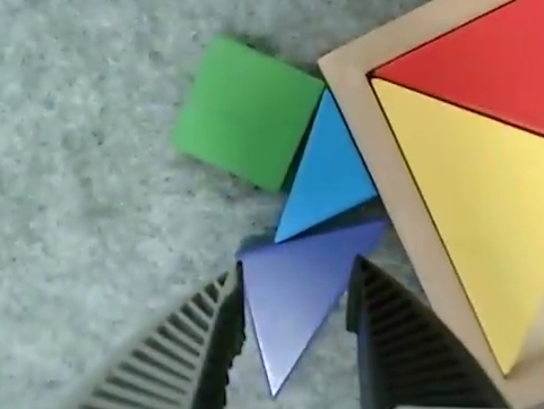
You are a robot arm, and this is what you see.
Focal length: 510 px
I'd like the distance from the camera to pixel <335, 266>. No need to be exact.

It's about 15 centimeters away.

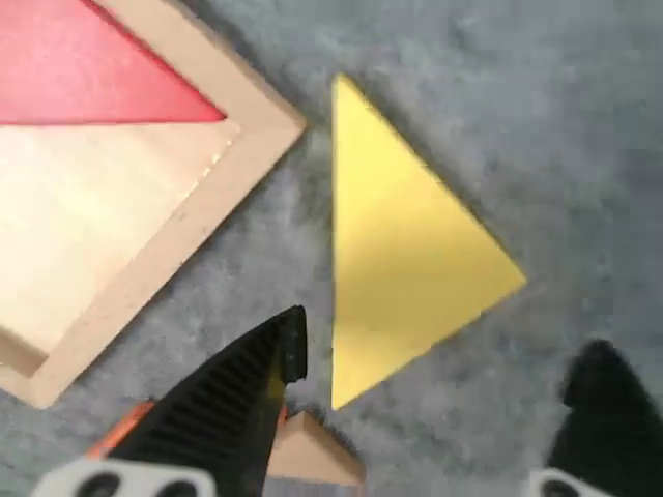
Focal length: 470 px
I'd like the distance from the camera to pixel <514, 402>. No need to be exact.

It's about 14 centimeters away.

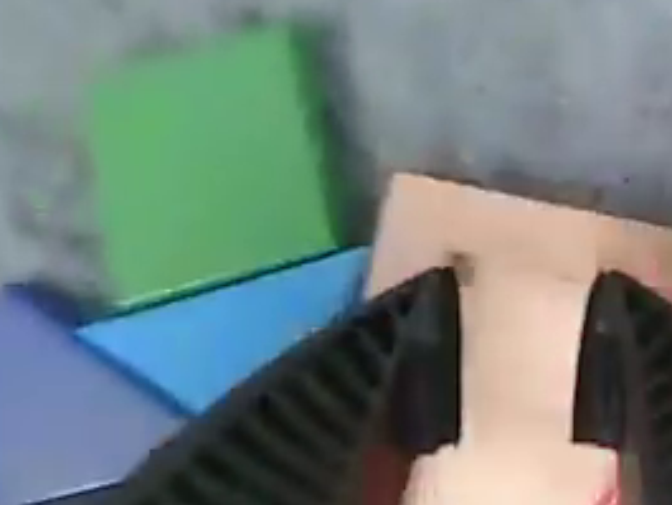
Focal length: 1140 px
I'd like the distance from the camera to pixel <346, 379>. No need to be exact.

It's about 11 centimeters away.

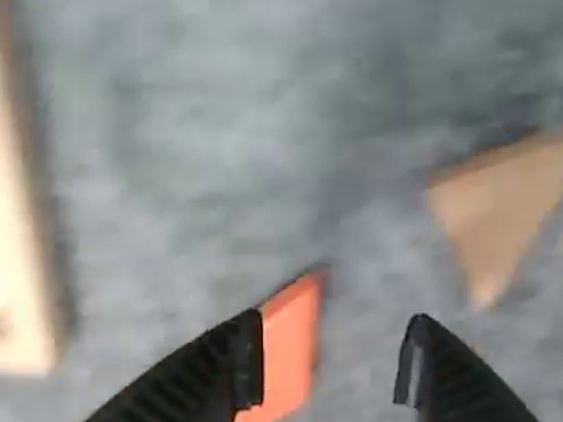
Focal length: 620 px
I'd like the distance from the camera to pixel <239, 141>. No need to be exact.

It's about 13 centimeters away.

